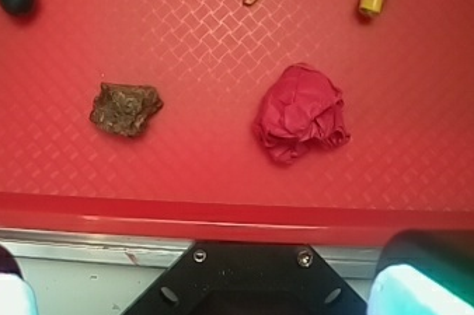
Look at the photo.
Prompt: Suppose the picture is shown in a mirror. Does the rock near [125, 108] then appear on the right?
Response: Yes

Prompt: In an upside-down mirrored copy of this picture, flipped only top to bottom, which half holds the rock near [125, 108]: left or right?
Response: Left

